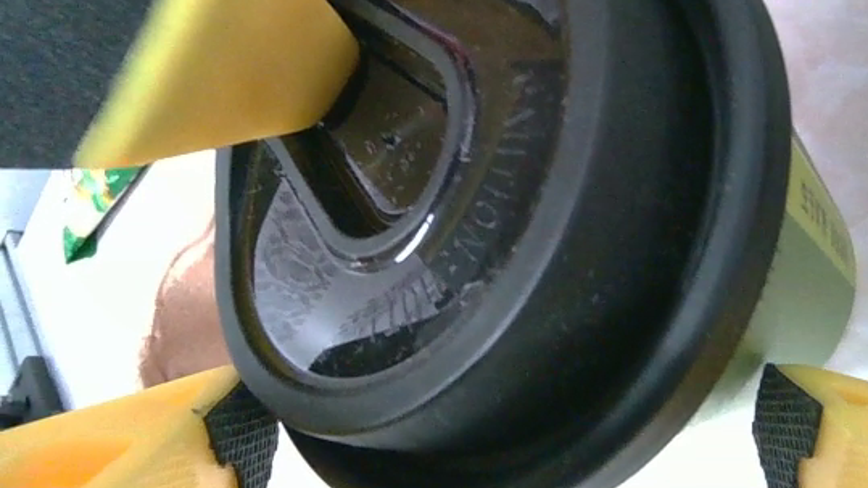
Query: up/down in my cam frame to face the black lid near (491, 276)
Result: Up
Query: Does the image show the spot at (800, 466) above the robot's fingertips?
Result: No
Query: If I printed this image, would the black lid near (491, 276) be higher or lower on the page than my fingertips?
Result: Higher
